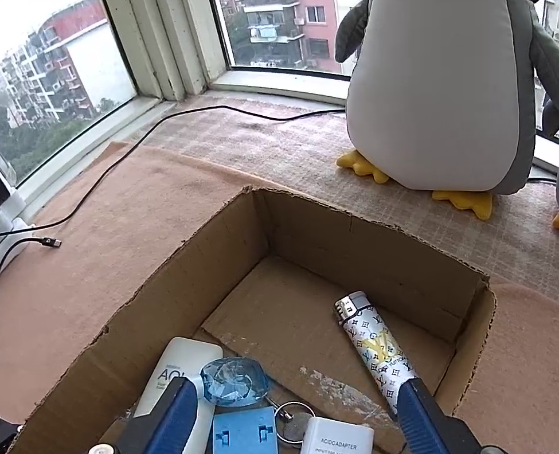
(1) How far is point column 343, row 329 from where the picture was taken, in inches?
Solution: Approximately 8.0 inches.
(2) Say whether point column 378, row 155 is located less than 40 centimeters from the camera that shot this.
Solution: yes
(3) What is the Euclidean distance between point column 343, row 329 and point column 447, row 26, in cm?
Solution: That's roughly 22.3 centimeters.
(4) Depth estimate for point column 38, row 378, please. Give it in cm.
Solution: Point column 38, row 378 sits about 22.8 centimeters away.
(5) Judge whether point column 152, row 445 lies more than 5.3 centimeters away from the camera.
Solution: yes
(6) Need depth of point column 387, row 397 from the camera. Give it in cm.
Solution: 16.5 centimeters.
